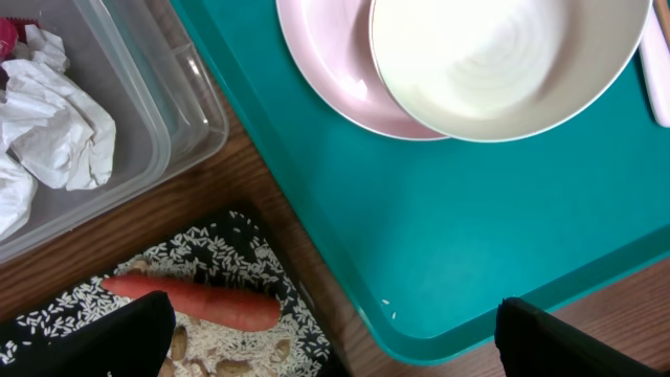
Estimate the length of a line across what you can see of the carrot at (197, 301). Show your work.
Physical span ~ 13.1 cm
Edges: (102, 282), (278, 317)
Span in pixels = sqrt((278 - 102)**2 + (317 - 282)**2) = 179 px
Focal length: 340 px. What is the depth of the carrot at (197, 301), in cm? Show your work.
Distance from the camera = focal length * physical span / span in pixels = 340 * 13.1 / 179 = 24.9 cm
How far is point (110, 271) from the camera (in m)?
0.261
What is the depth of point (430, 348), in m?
0.285
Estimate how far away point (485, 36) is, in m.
0.224
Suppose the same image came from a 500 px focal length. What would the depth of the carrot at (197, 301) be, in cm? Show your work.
Distance from the camera = focal length * physical span / span in pixels = 500 * 13.1 / 179 = 36.6 cm
